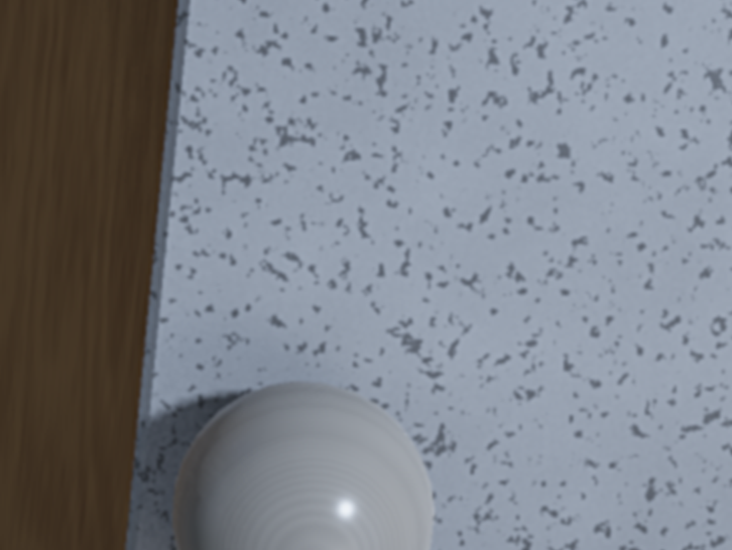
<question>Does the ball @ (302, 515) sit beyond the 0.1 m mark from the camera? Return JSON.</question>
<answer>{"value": true}</answer>
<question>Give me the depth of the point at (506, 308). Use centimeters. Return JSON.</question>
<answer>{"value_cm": 23.9}</answer>
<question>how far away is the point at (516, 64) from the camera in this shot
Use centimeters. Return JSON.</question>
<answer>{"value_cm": 23.1}</answer>
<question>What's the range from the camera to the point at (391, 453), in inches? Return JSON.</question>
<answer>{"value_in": 8.2}</answer>
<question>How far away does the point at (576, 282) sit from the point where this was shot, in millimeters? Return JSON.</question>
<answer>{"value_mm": 240}</answer>
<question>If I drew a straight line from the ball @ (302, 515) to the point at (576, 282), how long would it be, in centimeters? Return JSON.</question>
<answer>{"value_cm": 7.2}</answer>
